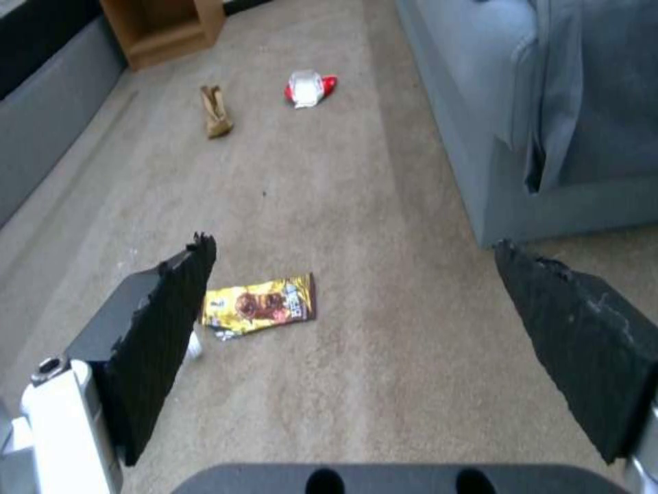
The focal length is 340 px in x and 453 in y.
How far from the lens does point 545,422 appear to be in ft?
1.315

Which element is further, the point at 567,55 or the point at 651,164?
the point at 651,164

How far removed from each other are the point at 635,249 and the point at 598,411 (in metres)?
0.576

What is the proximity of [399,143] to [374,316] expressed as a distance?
0.376m

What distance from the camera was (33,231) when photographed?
0.923 m

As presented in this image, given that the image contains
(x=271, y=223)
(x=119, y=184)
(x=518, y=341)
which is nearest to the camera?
(x=518, y=341)

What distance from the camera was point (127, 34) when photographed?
151.6cm

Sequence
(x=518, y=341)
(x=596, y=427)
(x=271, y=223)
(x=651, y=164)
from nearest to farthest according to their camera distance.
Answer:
(x=596, y=427)
(x=651, y=164)
(x=518, y=341)
(x=271, y=223)

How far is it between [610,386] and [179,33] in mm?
1759

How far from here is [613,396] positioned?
7.6 cm

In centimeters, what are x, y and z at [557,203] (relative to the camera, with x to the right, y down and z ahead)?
(34.1, -5.0, 49.3)

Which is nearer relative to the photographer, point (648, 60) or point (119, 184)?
point (648, 60)

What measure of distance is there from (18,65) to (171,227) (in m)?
0.825

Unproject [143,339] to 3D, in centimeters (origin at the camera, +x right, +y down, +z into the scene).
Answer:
(-4.3, 1.6, 7.7)

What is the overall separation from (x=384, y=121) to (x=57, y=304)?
0.819 metres

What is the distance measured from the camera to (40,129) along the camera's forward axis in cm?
110.6

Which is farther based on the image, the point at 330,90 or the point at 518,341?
the point at 330,90

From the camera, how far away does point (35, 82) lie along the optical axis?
1120 millimetres

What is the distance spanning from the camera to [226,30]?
1592 millimetres

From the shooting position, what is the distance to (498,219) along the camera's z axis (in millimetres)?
516

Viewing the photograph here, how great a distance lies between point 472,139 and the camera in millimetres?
506

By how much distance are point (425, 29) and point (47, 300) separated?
3.025ft

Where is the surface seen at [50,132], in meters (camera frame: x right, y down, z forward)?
(-0.954, -0.298, 1.136)
